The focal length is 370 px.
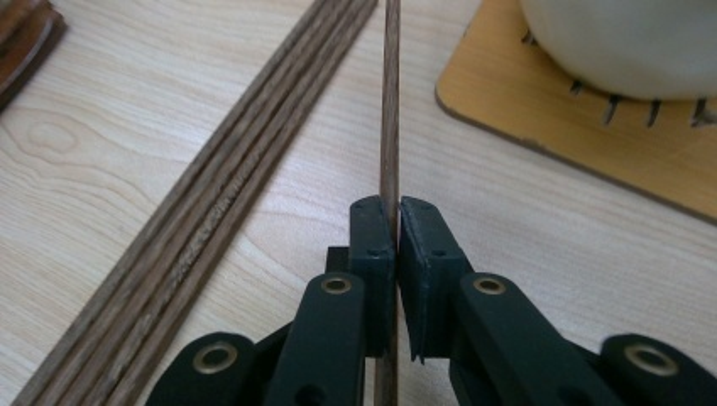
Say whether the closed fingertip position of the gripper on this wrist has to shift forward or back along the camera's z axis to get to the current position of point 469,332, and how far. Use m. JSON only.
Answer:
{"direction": "back", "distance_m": 0.047}

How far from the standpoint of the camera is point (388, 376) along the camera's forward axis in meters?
0.083

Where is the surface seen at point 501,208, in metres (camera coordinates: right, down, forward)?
(0.054, 0.002, 0.138)

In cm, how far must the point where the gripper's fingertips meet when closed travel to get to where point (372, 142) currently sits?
4.9

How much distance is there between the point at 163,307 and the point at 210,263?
0.021 metres

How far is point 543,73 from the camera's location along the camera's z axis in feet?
0.505

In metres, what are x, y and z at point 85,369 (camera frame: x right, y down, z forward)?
(-0.091, 0.056, 0.122)

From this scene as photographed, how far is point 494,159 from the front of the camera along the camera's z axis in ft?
0.476

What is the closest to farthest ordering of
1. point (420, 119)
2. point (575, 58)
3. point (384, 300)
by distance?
point (384, 300) → point (575, 58) → point (420, 119)

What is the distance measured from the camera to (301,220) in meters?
0.141

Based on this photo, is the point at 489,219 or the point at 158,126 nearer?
the point at 489,219

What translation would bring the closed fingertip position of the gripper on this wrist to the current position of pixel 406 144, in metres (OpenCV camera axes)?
(0.011, -0.030, 0.037)

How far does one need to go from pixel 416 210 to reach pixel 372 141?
0.208 feet

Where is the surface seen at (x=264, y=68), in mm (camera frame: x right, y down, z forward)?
(-41, -60, 163)

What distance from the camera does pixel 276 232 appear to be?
139 millimetres

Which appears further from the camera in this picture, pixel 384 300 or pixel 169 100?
pixel 169 100

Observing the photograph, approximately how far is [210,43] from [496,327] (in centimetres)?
17.6

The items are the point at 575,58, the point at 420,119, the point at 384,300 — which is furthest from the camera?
the point at 420,119

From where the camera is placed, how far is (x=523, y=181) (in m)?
0.141

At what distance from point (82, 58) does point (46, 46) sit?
1.9 centimetres

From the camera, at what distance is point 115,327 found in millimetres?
126

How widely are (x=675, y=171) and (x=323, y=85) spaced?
0.465 ft

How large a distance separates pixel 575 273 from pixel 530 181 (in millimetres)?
37

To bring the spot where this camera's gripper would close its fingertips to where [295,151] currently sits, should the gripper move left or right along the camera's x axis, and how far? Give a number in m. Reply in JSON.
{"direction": "left", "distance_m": 0.034}

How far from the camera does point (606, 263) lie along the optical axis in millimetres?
129

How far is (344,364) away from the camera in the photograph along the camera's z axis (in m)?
0.052

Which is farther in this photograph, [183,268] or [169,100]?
[169,100]
